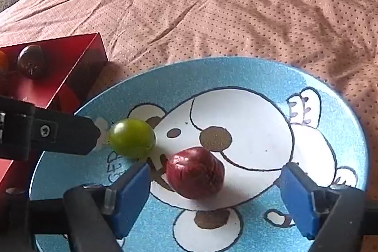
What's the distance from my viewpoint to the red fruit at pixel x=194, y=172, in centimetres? 18.8 cm
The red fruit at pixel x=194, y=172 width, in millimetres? 34 mm
